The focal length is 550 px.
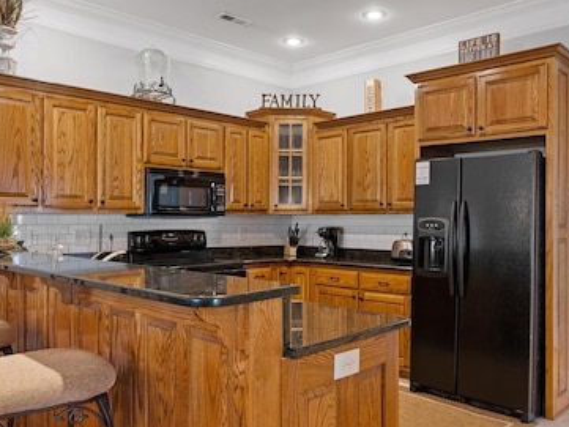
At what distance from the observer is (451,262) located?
12.0 ft

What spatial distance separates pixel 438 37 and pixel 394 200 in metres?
1.50

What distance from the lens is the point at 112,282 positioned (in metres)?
1.88

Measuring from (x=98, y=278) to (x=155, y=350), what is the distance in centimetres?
34

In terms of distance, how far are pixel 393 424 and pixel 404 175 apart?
9.73 ft

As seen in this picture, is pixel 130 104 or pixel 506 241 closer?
pixel 506 241

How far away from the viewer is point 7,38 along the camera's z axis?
387 cm

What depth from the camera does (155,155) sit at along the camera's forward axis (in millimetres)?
4550

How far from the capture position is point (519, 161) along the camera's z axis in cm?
341

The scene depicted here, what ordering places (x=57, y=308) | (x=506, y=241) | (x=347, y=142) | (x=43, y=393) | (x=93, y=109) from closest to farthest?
(x=43, y=393)
(x=57, y=308)
(x=506, y=241)
(x=93, y=109)
(x=347, y=142)

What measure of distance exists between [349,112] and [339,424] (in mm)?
4185

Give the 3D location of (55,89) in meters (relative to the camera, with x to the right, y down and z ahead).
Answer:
(-1.59, -0.87, 3.99)

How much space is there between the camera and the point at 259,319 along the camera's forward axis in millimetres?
1576

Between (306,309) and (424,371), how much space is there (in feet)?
6.92

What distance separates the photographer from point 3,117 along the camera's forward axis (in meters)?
3.76

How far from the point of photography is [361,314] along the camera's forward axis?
207 centimetres

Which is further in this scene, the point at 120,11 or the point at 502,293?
the point at 120,11

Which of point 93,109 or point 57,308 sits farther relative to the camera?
point 93,109

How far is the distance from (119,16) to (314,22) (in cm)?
160

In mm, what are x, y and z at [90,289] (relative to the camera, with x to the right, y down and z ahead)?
(-762, 301, 2226)

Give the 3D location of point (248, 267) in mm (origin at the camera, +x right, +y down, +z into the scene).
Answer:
(-315, 483, 4933)

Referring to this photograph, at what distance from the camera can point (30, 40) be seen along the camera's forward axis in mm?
4240

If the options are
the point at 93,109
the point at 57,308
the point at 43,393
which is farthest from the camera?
the point at 93,109
